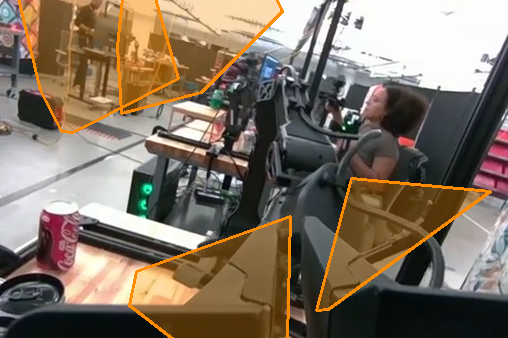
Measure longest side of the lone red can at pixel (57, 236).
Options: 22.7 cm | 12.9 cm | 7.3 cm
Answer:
12.9 cm
